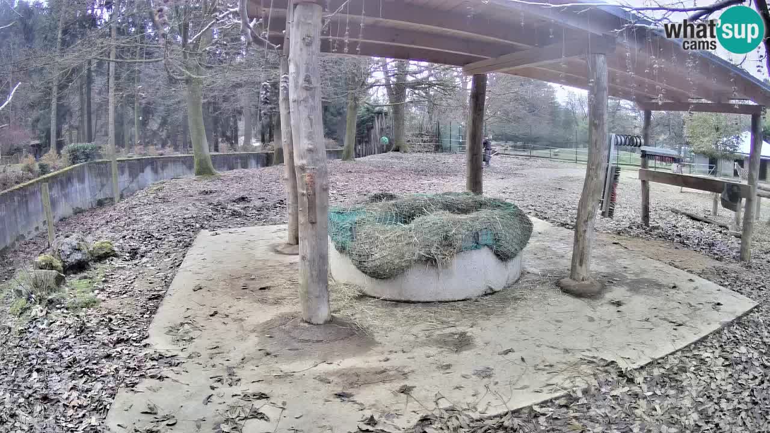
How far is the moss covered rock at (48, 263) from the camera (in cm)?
635.2
